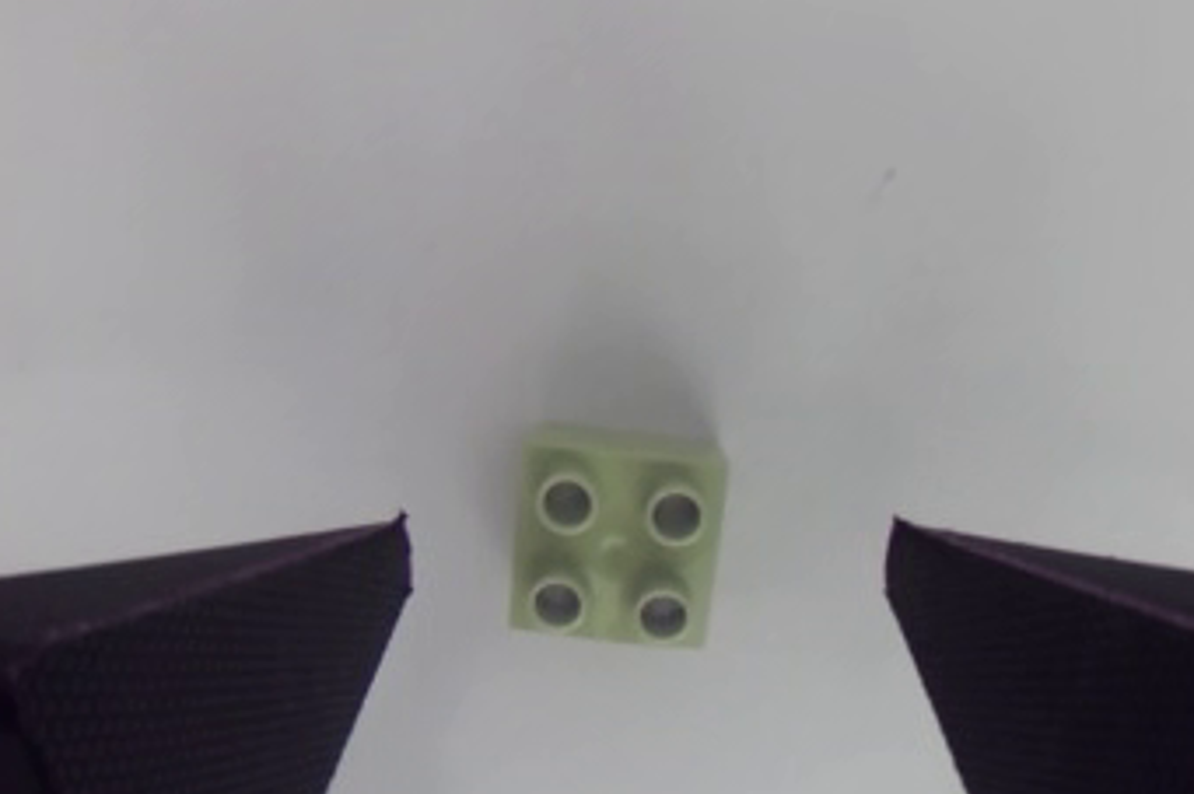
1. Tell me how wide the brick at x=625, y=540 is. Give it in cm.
3.1 centimeters
